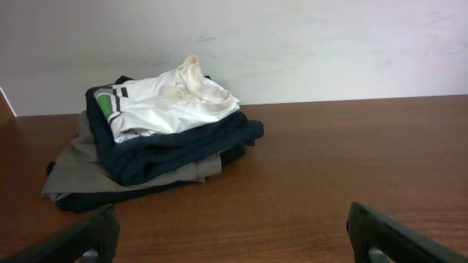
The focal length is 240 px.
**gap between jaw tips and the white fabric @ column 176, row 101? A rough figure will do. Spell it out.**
thirty-five centimetres

